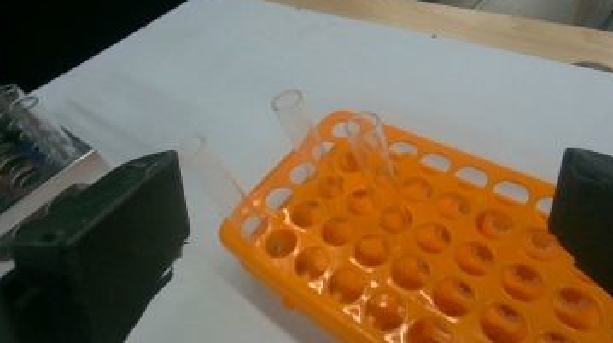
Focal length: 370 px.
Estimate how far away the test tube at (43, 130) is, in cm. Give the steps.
Real span ≈ 1.9 cm
Edges: (32, 140), (53, 122)
Span in the image = √((53 - 32)² + (140 - 122)²) = 28 px
Distance = focal length · real span / span in the image = 370 · 1.9 / 28 = 25.1 cm
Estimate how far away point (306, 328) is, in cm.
21.7
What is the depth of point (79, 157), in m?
0.242
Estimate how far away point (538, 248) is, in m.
0.177
